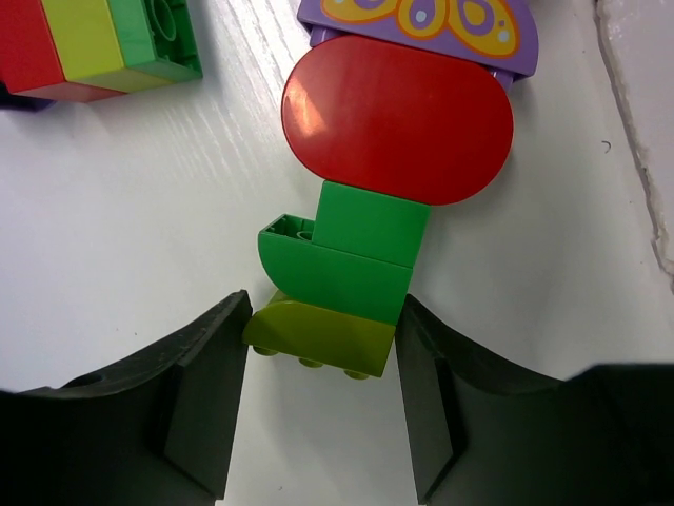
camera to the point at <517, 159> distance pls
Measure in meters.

About 0.137 meters from the camera.

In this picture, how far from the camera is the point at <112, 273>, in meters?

I'd say 0.167 meters.

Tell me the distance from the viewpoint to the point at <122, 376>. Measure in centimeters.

It's about 7.7 centimeters away.

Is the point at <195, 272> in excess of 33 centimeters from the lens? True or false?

false

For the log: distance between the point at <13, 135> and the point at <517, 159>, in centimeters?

Approximately 18.6 centimeters.

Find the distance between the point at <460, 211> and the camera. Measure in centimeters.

Maybe 14.4 centimeters.

